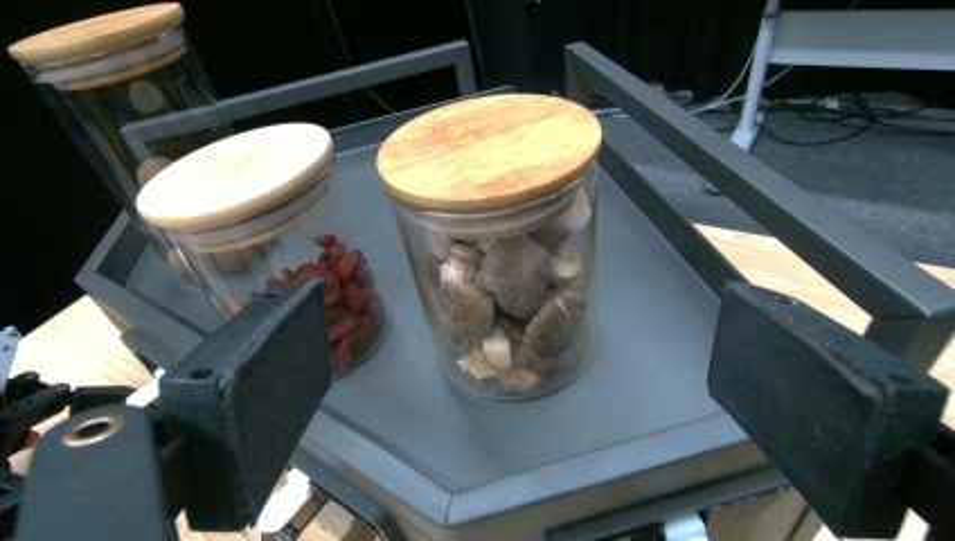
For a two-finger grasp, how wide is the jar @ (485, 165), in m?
about 0.058 metres

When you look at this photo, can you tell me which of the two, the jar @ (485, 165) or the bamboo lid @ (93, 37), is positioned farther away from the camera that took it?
the bamboo lid

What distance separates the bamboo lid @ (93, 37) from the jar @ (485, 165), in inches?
about 6.7 inches

